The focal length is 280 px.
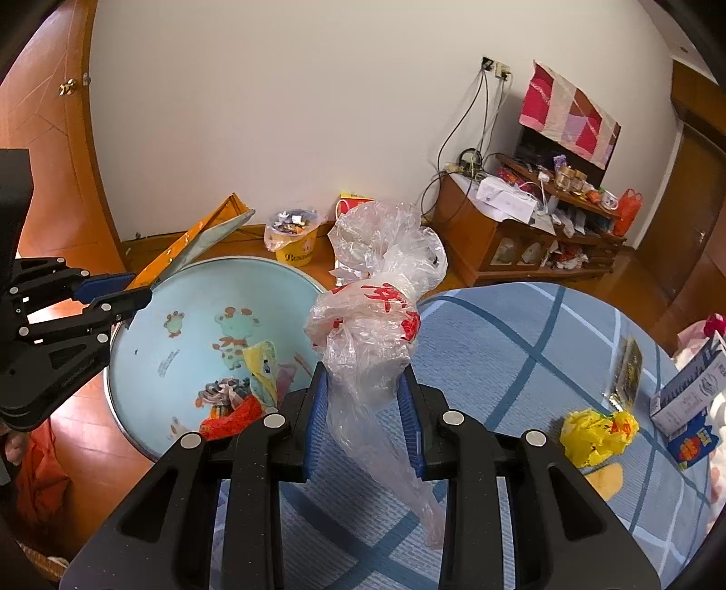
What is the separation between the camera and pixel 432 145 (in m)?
1.203

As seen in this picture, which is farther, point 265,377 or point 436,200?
point 436,200

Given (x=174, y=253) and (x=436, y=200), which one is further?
(x=436, y=200)

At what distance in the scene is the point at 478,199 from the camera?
105.3 cm

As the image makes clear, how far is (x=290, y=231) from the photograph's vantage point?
111.8 centimetres

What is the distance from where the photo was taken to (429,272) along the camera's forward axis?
127 millimetres

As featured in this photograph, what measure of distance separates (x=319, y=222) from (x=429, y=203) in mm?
636

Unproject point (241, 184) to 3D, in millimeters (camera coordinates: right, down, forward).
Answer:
(-545, -523, 1141)

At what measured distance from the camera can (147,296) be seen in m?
0.163

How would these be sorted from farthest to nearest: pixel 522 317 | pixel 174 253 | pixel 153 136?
pixel 153 136
pixel 522 317
pixel 174 253

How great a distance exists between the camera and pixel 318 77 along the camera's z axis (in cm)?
88.4

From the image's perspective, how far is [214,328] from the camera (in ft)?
1.050

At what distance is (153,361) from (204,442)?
0.841 ft

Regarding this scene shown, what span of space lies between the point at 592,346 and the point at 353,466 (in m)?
0.286

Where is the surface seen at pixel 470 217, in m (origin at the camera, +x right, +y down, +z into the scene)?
(0.501, -0.361, 1.161)

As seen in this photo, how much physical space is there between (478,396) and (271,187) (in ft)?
4.163

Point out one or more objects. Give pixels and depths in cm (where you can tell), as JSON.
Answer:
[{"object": "blue checked tablecloth", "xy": [522, 345], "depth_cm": 22.2}, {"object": "basin", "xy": [191, 300], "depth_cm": 27.8}, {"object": "dark packet", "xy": [629, 372]}, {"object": "crumpled yellow wrapper", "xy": [599, 431]}]

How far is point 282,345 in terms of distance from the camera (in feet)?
1.145
